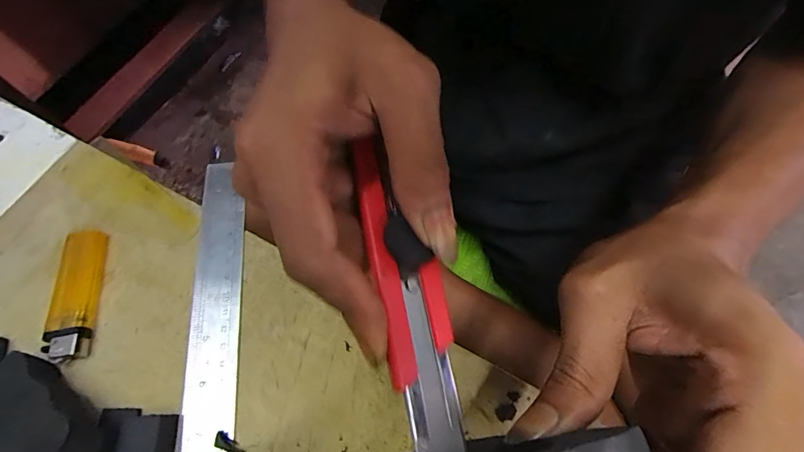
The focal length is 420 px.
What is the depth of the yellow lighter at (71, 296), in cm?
25.6
